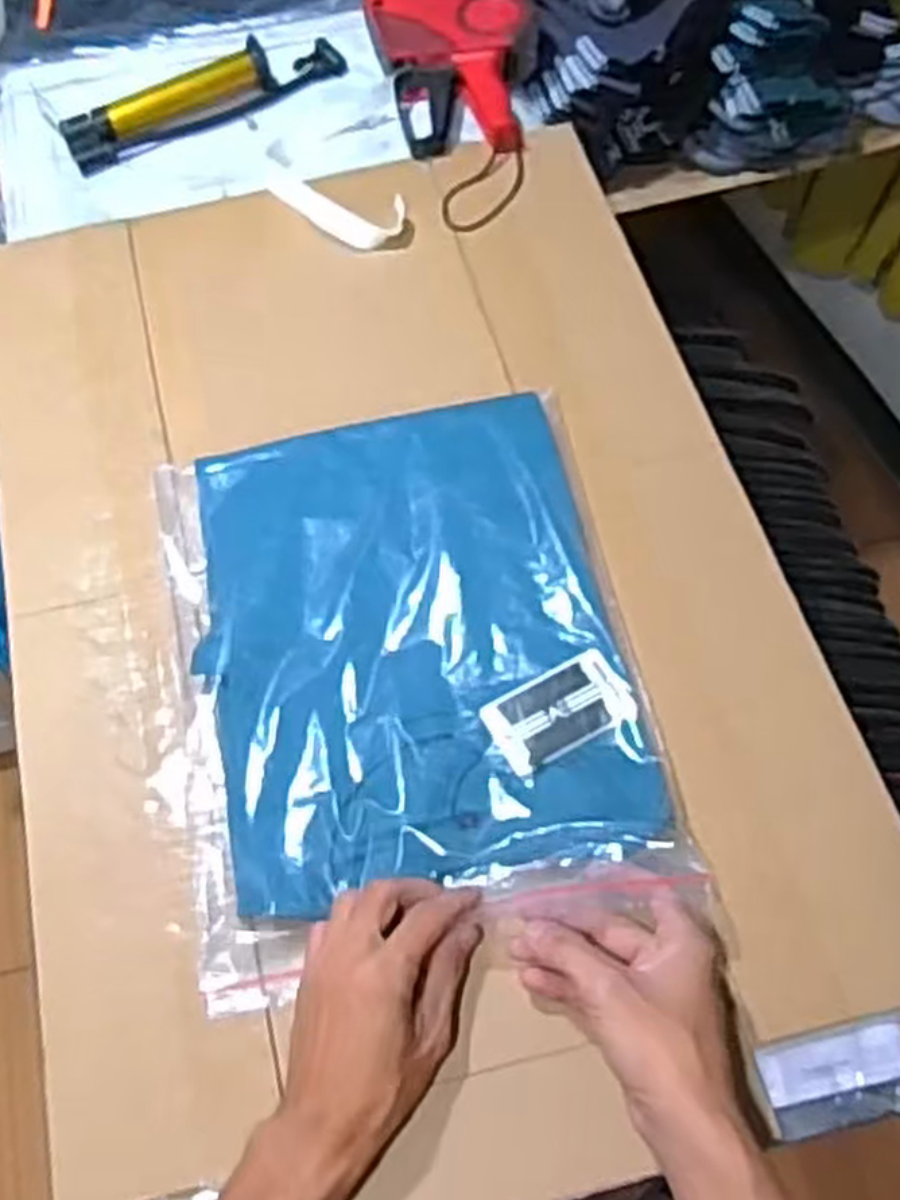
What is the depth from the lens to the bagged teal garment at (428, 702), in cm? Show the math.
Edge pixels: (360, 422), (503, 900)
True span parallel to the image plane ≈ 31.5 cm
Span in the image = √((503 − 360)² + (900 − 422)²) = 499 px
Focal length ≈ 1060 px
Distance from the camera = focal length × true span ÷ span in the image = 1060 × 31.5 ÷ 499 = 66.9 cm
